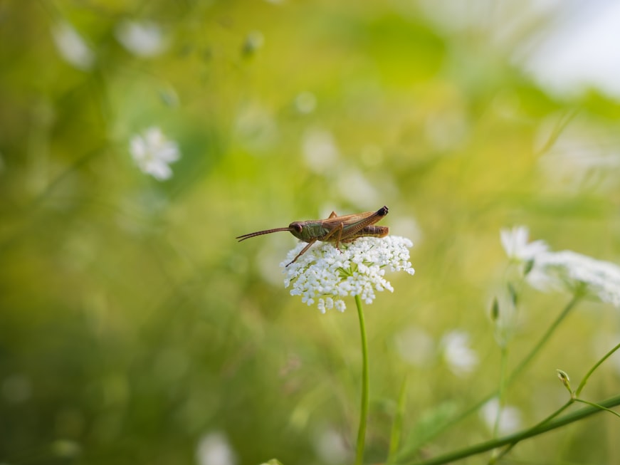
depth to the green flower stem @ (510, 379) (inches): 6
